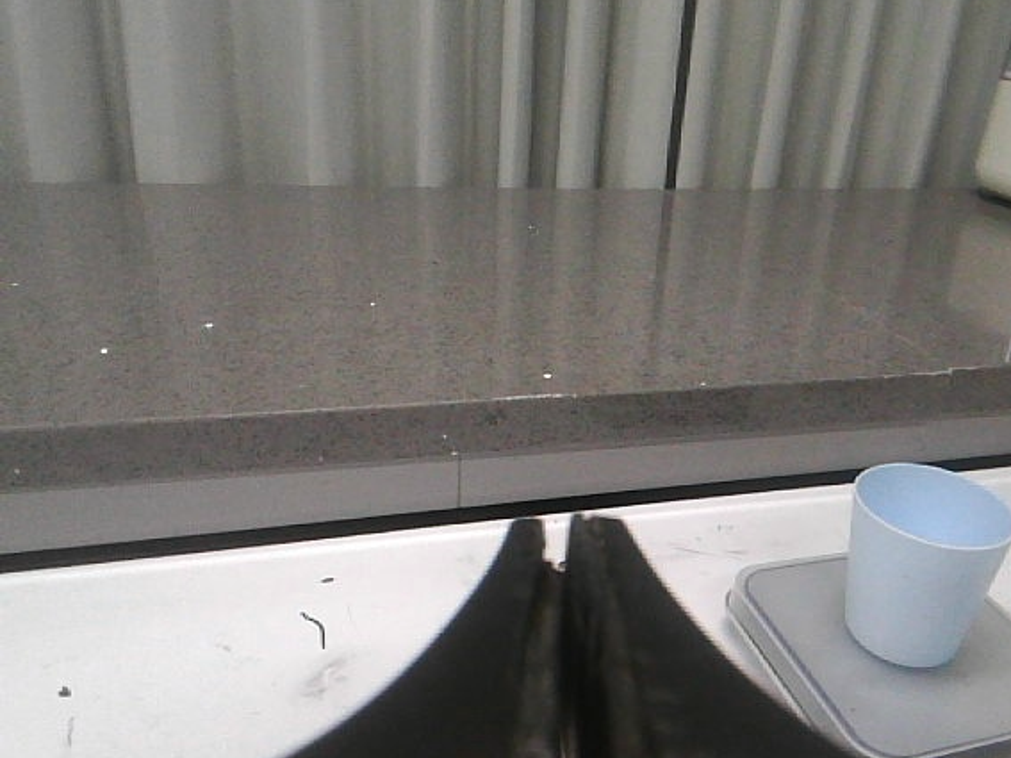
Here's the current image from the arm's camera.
Question: Next: overall length of the cup @ (940, 546). No need to be exact. Tell me briefly.
Answer: About 99mm, I think.

Question: Tell me how far into the scene the scale @ (992, 732) sits, measured from the camera. No need to be exact. Tell me briefly.
Answer: Close to 414mm.

Question: Range to the cup @ (940, 546)? No need to be exact. Tell me briefly.
Answer: Looks like 402mm.

